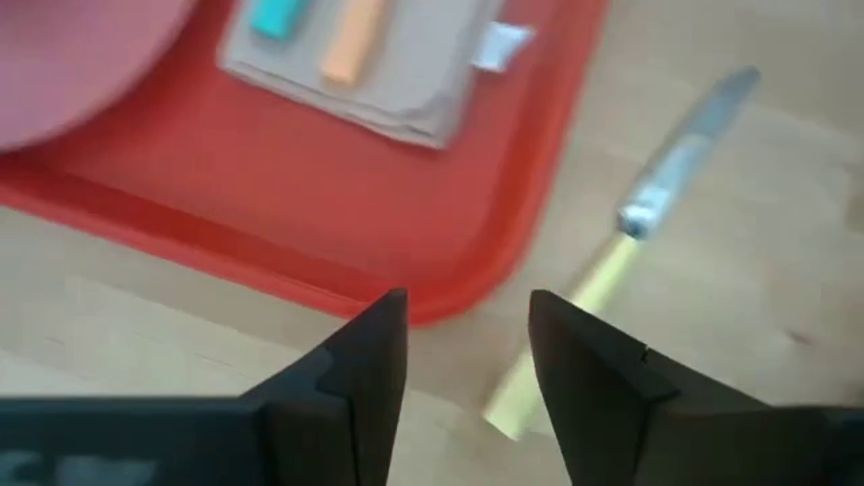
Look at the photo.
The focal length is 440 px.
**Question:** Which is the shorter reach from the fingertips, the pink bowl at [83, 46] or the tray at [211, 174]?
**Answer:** the tray

